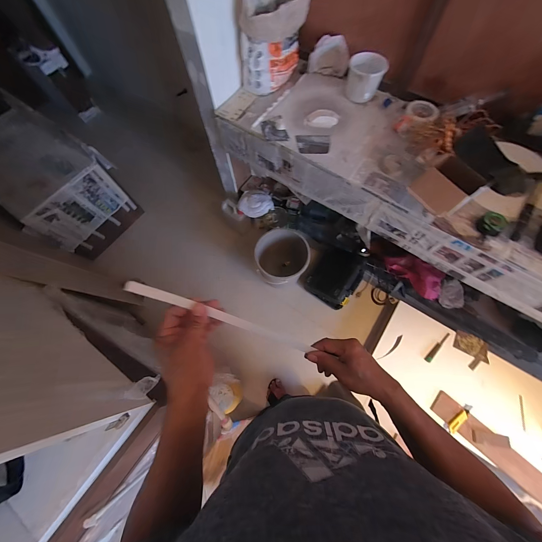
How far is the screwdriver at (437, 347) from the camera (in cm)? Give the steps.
Opposite edges: (449, 332), (426, 361)
Actual span across the view ≈ 20.1 cm
Span in pixels = √((449 - 426)² + (361 - 332)²) = 37 px
Focal length ≈ 240 px
Depth = focal length · actual span / span in pixels = 240 · 20.1 / 37 = 130.4 cm
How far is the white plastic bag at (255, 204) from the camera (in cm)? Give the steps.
Opposite edges: (237, 204), (274, 204)
Actual span across the view ≈ 23.0 cm
Span in pixels = 274 - 237 = 37 px
Depth = focal length · actual span / span in pixels = 240 · 23.0 / 37 = 149.2 cm
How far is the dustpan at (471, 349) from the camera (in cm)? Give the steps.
Opposite edges: (460, 330), (485, 363)
Actual span across the view ≈ 22.1 cm
Span in pixels = √((485 - 460)² + (363 - 330)²) = 41 px
Depth = focal length · actual span / span in pixels = 240 · 22.1 / 41 = 129.4 cm
